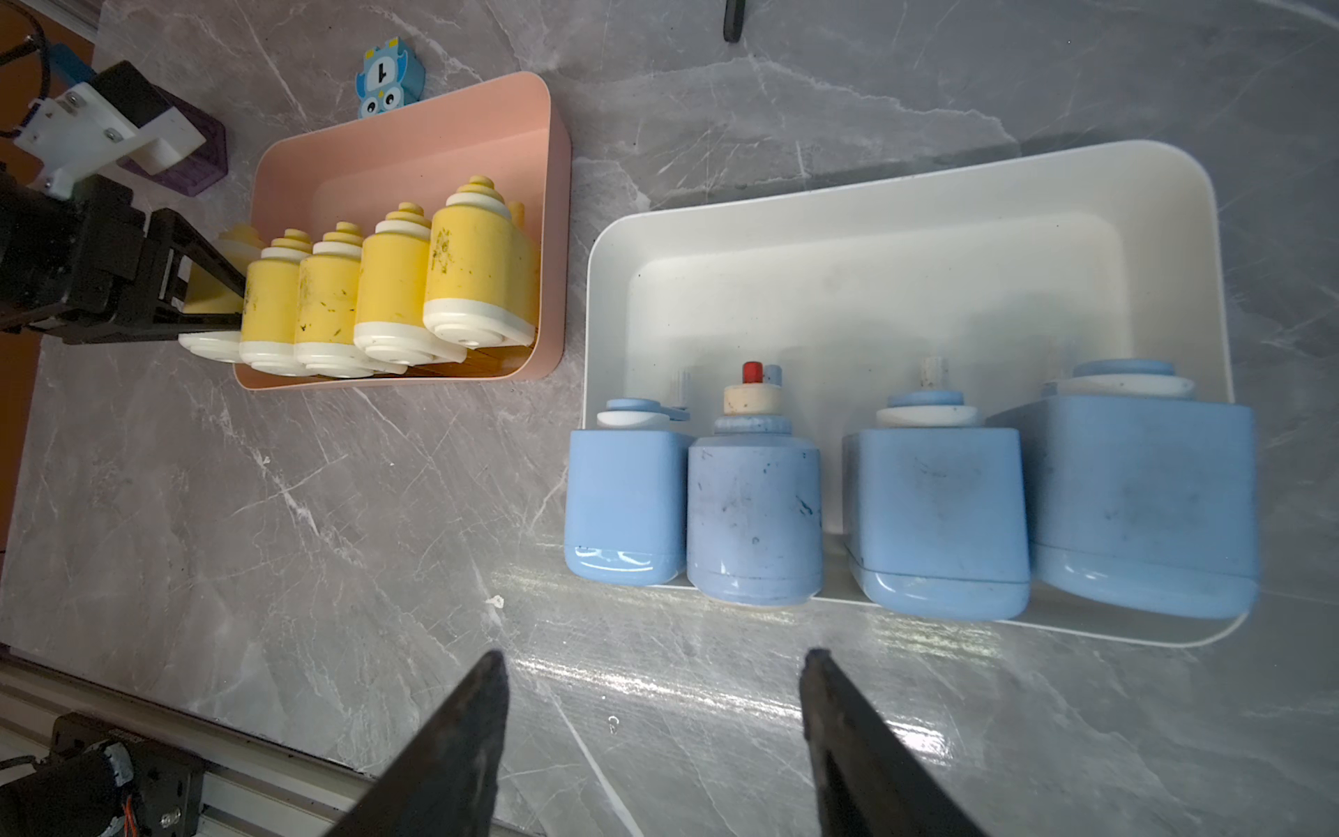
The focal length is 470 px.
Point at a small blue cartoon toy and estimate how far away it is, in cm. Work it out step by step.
Pixel: (392, 71)
Opposite edges: (356, 85), (421, 65)
Apparent size = sqrt((421 - 356)^2 + (85 - 65)^2) = 68 px
True size: about 5.7 cm
Distance from the camera = focal length * true size / apparent size = 470 * 5.7 / 68 = 39.4 cm
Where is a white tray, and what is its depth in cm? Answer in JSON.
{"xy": [997, 266], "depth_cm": 23.8}
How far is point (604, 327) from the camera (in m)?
0.277
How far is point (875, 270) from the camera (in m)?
0.256
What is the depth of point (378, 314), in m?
0.254
